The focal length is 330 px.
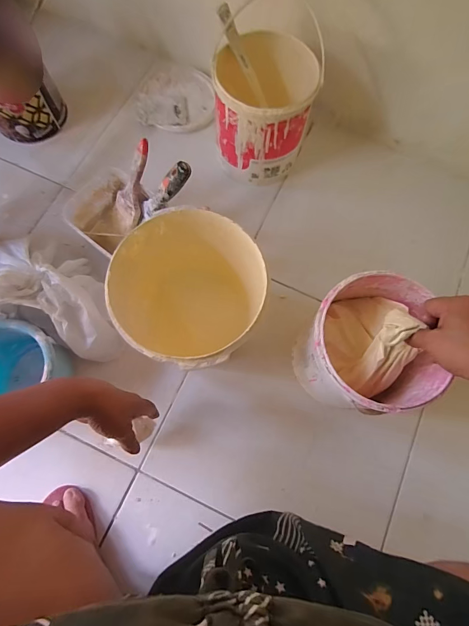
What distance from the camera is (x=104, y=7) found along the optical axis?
0.711 metres

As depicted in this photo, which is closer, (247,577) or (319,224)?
(247,577)

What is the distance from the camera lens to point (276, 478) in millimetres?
545

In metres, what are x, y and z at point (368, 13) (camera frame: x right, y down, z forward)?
(0.229, -0.513, 0.569)

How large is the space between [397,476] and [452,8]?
0.753 metres

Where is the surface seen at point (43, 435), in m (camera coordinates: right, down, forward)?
(-0.187, 0.120, 0.327)

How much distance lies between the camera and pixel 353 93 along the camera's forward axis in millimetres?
675

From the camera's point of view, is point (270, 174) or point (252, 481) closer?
point (252, 481)

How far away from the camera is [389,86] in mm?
639

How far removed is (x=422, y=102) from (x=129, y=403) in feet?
2.427

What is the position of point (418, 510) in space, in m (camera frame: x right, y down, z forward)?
(0.302, 0.324, 0.544)

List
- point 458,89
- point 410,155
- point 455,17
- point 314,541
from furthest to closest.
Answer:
point 410,155, point 458,89, point 455,17, point 314,541

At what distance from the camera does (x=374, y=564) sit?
0.327m

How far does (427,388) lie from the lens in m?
0.445

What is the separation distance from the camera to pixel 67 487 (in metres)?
0.531

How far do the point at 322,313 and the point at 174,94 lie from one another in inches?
24.64

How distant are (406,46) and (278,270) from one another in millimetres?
451

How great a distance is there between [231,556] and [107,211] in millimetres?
607

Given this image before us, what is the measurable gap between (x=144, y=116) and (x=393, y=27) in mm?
490

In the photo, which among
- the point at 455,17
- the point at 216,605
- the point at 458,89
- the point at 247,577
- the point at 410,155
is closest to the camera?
the point at 216,605

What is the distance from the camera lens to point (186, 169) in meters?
0.523

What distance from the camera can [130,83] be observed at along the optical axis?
80.1 centimetres

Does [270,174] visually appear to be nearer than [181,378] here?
No
